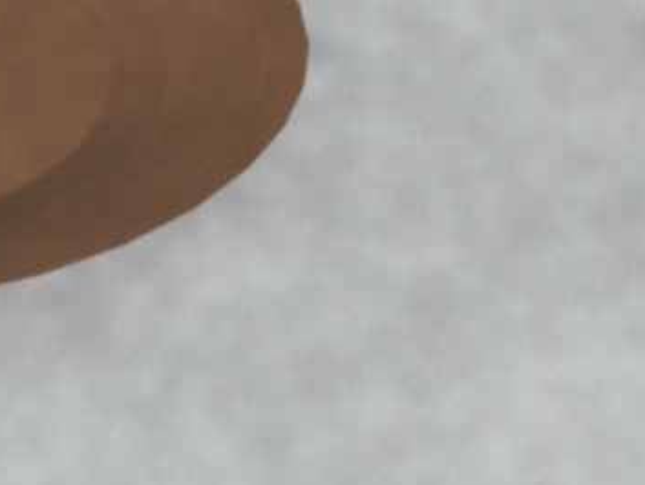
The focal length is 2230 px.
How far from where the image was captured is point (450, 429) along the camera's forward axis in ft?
1.707

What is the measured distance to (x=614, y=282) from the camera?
1.882ft

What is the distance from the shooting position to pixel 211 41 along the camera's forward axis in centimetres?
64.3

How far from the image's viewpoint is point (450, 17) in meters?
0.690

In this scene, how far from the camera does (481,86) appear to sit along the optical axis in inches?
25.77
